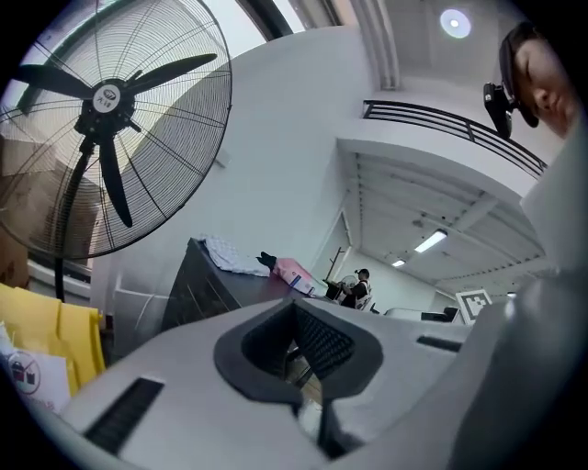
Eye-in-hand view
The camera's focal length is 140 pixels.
1. What is the depth separation between point (186, 282) and point (298, 147), the farther of the two? Give it in m. Leave out the unit.
0.67
2. Along the viewing direction, how far away is point (403, 178)? Give it in m. Leave out the unit.
1.63
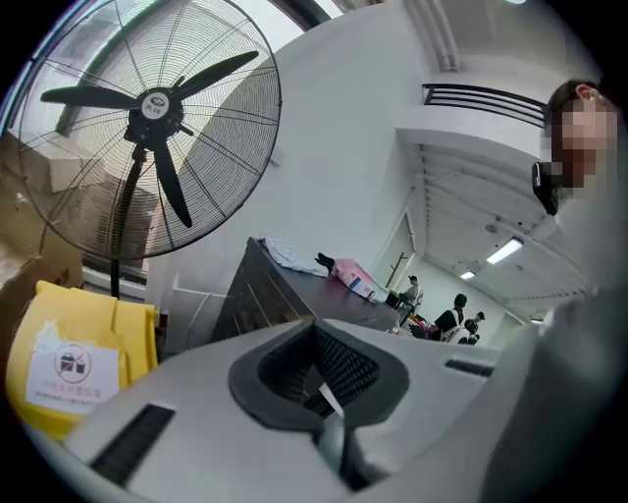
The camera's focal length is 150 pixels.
3. What is the depth separation between point (249, 160) and point (415, 201), the farther of the two? Give it in m. Leave out the unit.
1.83
4. Along the viewing direction, how far away is point (316, 382)? Give it in m. Leave out the unit.
0.21
